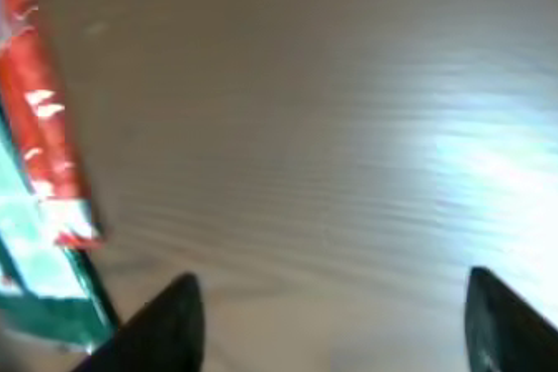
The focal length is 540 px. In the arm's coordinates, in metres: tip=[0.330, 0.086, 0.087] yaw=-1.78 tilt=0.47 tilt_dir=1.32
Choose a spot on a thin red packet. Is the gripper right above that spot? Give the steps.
Thin red packet: at (4, 4)
Where the gripper would land: (464, 117)
Error right in the image ≈ -0.232 m
Error up in the image ≈ 0.016 m
Image right, in the arm's axes = (cos(yaw), sin(yaw)) = (cos(-1.78), sin(-1.78)) = (-0.208, -0.978)
Image up, in the arm's axes = (-sin(yaw), cos(yaw)) = (0.978, -0.208)
Move = error right * image right + error up * image up = -0.232 * (-0.208, -0.978) + 0.016 * (0.978, -0.208) = (0.064, 0.224) m
Target = tip + move = (0.330, 0.086) + (0.064, 0.224) = (0.394, 0.310) m
Distance to move = sqrt(0.064^2 + 0.224^2) = 0.233 m
Lined up (within 0.02 m)? 0.233 >= 0.02, so no
